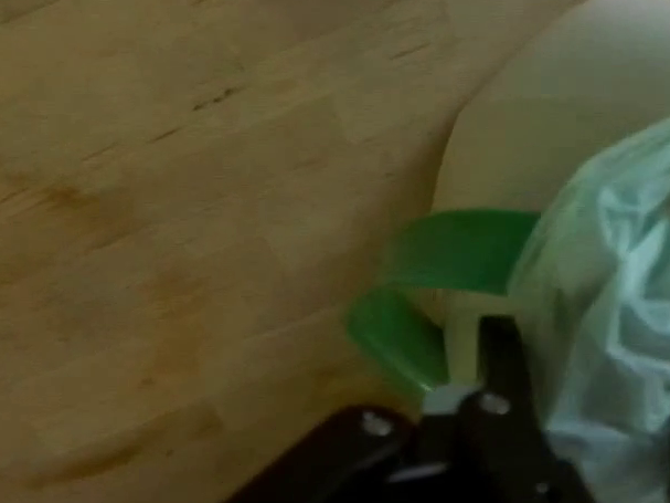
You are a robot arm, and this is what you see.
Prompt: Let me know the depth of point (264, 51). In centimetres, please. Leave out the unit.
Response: 32

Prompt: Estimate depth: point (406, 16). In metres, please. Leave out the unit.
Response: 0.32

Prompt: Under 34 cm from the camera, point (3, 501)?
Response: no

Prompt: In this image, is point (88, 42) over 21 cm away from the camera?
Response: yes

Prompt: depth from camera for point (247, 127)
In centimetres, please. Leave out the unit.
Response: 34

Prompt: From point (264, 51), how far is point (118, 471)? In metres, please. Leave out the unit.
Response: 0.23

